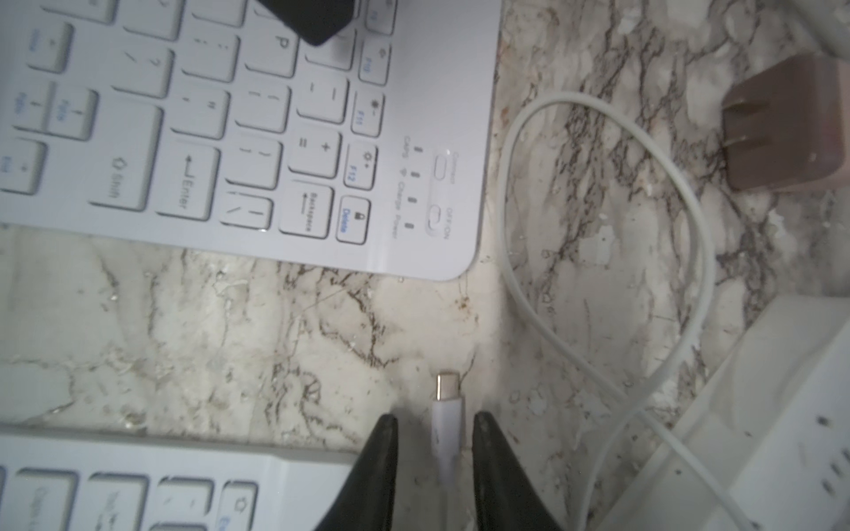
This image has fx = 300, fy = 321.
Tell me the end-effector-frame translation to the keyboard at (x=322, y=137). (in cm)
3 to the left, 8 up, 4 forward

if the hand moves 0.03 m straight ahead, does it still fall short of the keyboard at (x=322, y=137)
Yes

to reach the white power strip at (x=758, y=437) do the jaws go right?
Yes

